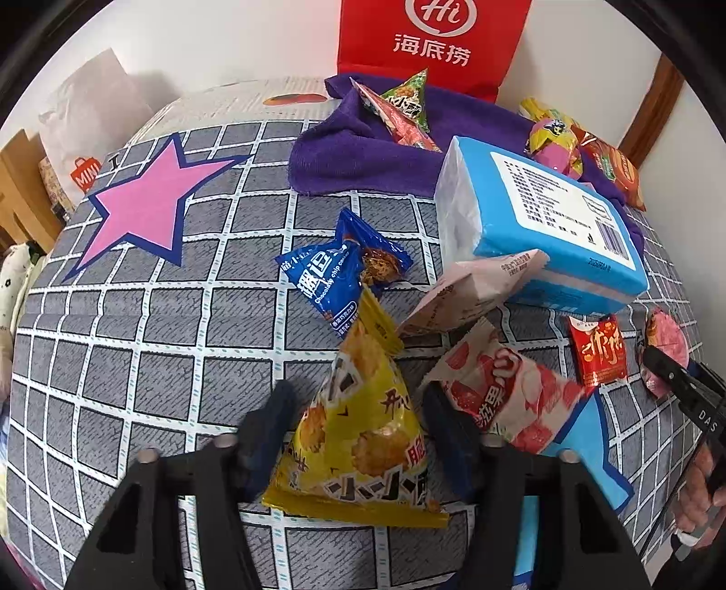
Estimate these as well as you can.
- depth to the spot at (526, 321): 15 cm
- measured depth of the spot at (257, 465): 7 cm
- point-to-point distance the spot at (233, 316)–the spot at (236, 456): 8 cm
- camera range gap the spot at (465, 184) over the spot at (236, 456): 6 cm
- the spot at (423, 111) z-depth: 21 cm
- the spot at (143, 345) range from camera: 12 cm
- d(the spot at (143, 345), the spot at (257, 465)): 11 cm
